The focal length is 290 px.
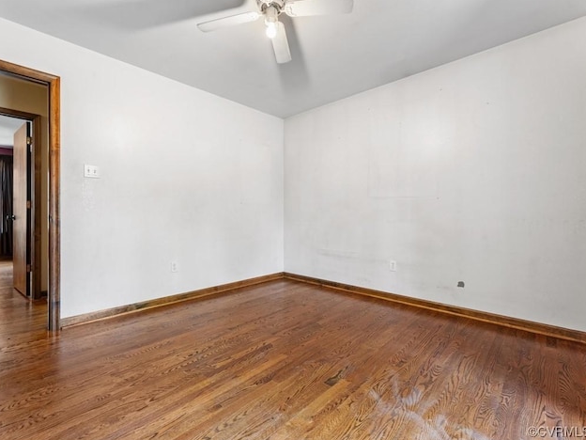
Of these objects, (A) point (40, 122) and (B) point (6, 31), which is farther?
(A) point (40, 122)

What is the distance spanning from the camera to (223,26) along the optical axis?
195 cm

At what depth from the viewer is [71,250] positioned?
99.9 inches

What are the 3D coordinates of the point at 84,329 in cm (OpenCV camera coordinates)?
(-178, 93, 244)

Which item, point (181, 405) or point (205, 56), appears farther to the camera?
point (205, 56)

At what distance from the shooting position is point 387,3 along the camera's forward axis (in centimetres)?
201

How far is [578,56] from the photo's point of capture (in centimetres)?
224

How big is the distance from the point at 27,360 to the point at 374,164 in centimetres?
353

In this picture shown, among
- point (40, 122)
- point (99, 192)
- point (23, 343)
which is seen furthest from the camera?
point (40, 122)

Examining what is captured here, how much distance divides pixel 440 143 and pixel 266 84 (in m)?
2.00

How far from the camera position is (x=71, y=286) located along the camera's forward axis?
254 cm

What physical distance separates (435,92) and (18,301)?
16.7 ft

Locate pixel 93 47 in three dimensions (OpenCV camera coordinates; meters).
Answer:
(-1.79, -1.54, 2.56)

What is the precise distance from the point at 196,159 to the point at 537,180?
337cm

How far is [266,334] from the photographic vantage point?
236 cm

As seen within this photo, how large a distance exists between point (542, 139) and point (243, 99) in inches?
124

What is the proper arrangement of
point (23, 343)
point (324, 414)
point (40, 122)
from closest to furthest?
point (324, 414) → point (23, 343) → point (40, 122)

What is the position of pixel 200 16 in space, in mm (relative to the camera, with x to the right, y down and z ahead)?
(-705, -1551, 2182)

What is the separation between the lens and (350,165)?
3682 mm

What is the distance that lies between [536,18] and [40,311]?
16.7 ft

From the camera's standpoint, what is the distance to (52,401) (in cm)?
149

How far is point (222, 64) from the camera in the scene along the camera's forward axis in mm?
2855

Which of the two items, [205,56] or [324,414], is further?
[205,56]
